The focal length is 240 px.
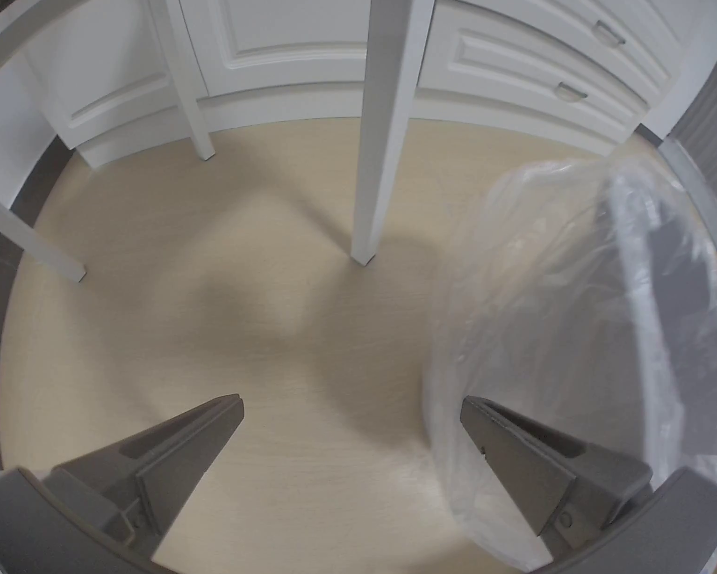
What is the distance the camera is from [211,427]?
0.220 feet

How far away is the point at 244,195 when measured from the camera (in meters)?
0.351

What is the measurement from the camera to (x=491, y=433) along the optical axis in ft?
0.239

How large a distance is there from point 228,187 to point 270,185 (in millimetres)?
76

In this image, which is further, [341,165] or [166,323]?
[341,165]

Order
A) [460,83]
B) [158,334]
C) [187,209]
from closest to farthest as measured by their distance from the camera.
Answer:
[158,334]
[187,209]
[460,83]

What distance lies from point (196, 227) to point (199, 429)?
356 millimetres

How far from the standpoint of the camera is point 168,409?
224 millimetres

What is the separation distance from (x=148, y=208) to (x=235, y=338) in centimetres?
30.8

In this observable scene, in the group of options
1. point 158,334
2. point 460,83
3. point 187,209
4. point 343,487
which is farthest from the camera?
point 460,83

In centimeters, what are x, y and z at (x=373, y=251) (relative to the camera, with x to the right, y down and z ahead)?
(1.9, -4.4, 30.3)

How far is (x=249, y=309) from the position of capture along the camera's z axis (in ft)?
0.926

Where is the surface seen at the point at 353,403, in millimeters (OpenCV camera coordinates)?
(-5, 127, 251)

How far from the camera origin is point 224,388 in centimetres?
24.3

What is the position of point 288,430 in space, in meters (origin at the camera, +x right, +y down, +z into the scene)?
(-0.074, 0.155, 0.234)

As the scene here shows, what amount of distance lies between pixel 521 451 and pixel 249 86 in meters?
0.559

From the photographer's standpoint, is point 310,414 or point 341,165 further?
point 341,165

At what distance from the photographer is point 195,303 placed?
0.278m

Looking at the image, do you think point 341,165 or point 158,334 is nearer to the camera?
point 158,334

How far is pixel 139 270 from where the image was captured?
0.288 m

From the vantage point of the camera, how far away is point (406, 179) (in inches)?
15.28

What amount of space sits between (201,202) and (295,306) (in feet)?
0.813

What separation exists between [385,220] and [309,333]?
196mm
